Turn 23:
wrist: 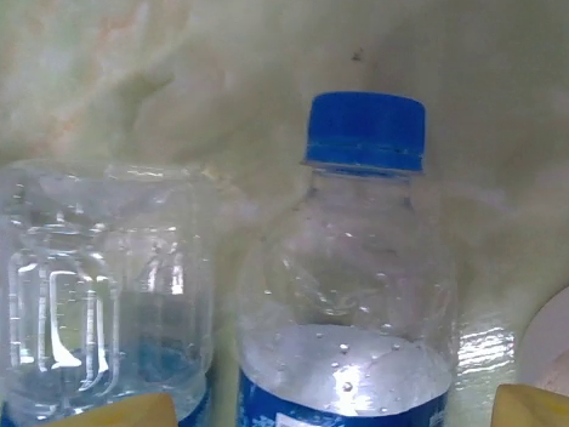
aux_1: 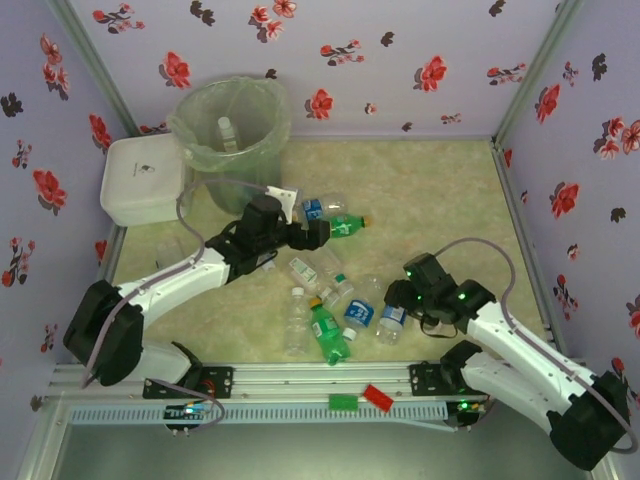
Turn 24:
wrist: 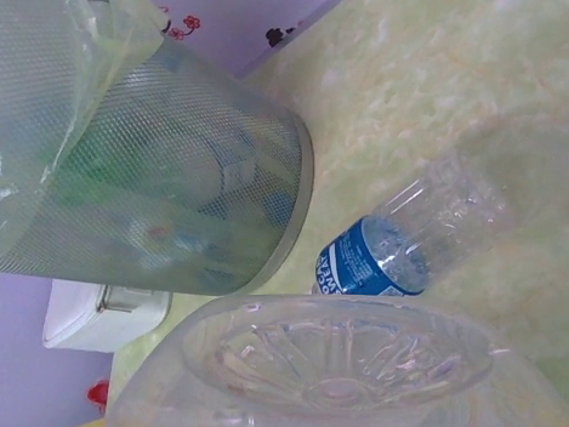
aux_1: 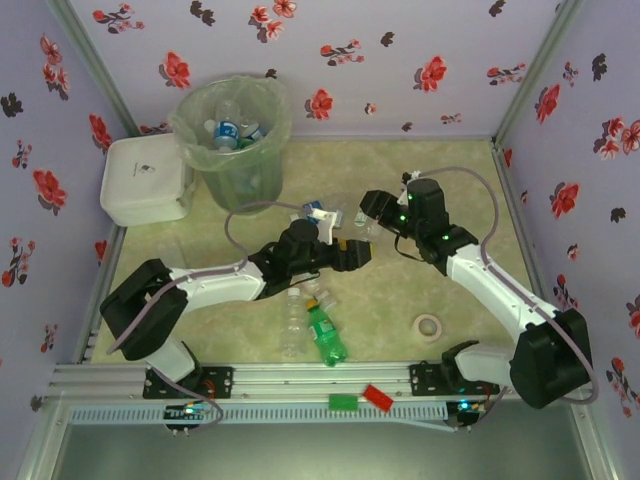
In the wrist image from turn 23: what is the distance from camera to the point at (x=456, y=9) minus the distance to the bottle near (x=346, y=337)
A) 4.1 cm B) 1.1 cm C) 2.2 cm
C
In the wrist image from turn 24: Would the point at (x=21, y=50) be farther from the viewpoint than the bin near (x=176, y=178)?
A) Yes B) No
B
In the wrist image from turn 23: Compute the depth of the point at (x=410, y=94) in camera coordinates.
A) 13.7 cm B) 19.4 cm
A
